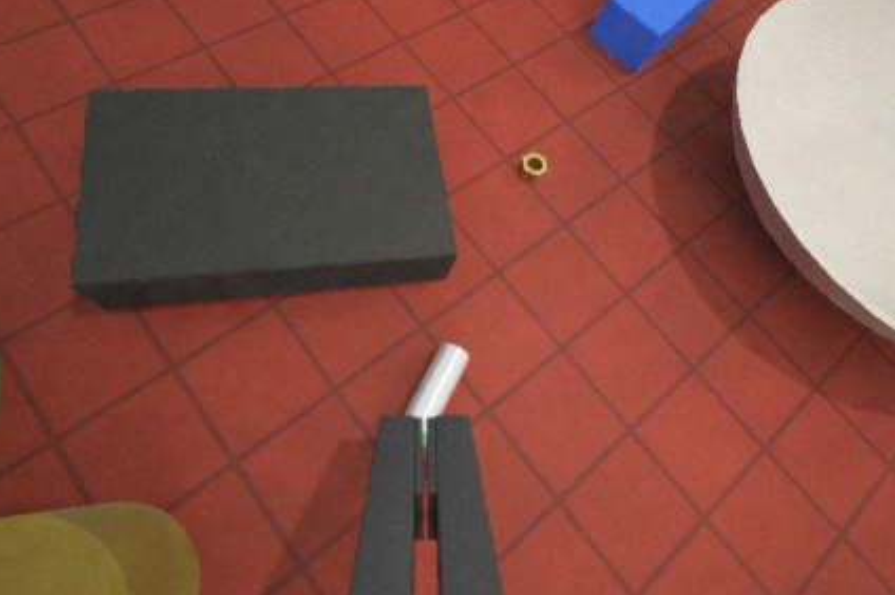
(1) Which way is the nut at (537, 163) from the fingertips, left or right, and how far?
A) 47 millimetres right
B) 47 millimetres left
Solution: A
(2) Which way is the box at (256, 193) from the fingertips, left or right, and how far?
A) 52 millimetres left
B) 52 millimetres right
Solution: A
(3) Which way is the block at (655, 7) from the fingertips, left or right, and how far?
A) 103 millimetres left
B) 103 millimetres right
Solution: B
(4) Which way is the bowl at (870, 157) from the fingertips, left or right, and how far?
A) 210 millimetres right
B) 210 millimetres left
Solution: A
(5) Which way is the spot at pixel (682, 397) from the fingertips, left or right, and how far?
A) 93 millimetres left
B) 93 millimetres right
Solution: B
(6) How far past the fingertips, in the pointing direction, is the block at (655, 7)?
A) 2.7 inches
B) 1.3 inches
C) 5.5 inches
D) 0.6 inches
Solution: C
